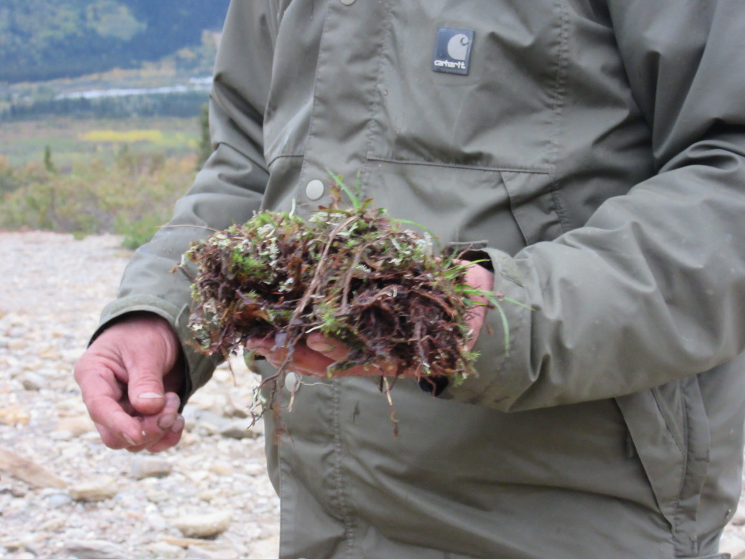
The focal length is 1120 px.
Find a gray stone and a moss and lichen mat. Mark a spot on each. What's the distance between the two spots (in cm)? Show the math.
Gray stone: at (203, 524), depth ~ 172.2 cm
Moss and lichen mat: at (336, 290), depth ~ 78.7 cm
Difference in the image plane ~ 43.7 cm
Depth difference = 172.2 - 78.7 = 93.5 cm
Straight-line distance = sqrt(difference in the image plane**2 + depth difference**2) = sqrt(43.7**2 + 93.5**2) = 103.2 cm
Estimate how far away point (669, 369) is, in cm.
84.5
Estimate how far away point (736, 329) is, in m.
0.86
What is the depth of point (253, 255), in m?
0.83
